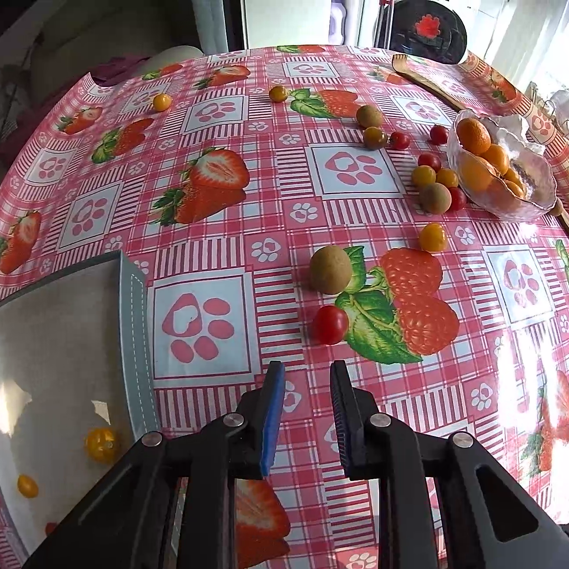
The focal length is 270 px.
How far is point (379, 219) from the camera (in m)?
0.19
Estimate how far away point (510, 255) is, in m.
0.19
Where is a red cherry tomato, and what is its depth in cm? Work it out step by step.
Position in the image: (330, 325)
Edges: (320, 344), (338, 308)
Size in the image = sqrt((338 - 320)**2 + (344 - 308)**2) = 40 px
Real size ~ 2.3 cm
Depth = focal length * real size / size in the image = 270 * 2.3 / 40 = 15.5 cm
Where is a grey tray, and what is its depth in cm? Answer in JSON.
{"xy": [132, 333], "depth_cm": 12.7}
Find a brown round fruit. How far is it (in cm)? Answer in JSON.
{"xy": [331, 275], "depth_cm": 14.7}
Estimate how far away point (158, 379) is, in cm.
14.4
